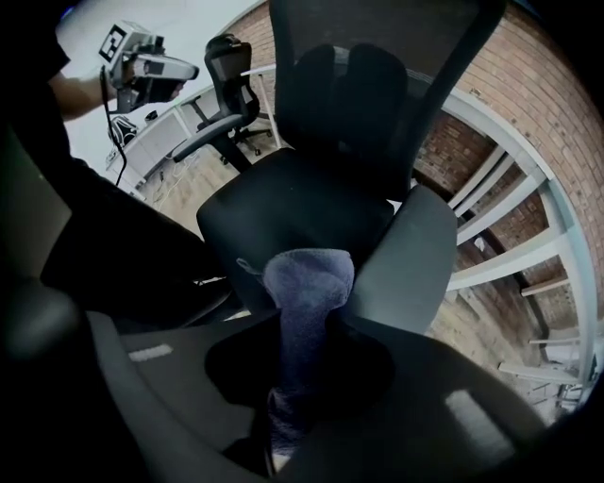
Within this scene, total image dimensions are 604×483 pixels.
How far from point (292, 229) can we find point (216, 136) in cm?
35.4

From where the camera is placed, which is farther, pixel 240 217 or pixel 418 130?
pixel 240 217

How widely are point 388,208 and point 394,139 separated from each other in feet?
0.575

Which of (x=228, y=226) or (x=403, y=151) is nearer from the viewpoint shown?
(x=403, y=151)

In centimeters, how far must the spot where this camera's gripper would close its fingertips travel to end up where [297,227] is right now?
25.4

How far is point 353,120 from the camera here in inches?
10.11

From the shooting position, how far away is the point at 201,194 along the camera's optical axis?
1.148 metres

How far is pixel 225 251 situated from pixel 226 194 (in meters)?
0.193

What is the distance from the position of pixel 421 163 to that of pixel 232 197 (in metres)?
1.247

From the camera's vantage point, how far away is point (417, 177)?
90.9 centimetres

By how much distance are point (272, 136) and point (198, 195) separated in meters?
1.037

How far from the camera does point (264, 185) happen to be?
0.415 metres

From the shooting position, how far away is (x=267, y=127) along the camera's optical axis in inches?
59.95

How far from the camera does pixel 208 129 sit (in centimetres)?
30.4

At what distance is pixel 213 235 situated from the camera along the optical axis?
37.3 cm

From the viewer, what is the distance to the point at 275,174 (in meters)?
0.433

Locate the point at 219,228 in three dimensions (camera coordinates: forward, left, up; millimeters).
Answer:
(372, 245, 34)

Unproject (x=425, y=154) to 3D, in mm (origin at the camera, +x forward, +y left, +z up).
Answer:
(736, -855, 613)

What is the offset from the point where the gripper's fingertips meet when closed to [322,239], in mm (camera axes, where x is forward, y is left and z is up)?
(221, -48, 56)

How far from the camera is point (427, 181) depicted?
864 mm

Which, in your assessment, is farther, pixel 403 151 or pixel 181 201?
pixel 181 201

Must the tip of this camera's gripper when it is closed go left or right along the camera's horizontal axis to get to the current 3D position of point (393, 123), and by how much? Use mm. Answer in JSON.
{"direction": "right", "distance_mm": 183}

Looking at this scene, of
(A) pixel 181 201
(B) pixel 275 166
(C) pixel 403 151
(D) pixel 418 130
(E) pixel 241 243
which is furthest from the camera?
(A) pixel 181 201

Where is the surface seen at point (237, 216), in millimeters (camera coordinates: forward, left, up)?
(378, 190, 68)

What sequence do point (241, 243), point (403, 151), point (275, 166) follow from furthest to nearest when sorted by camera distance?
1. point (275, 166)
2. point (241, 243)
3. point (403, 151)

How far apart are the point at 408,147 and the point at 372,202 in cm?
16.2
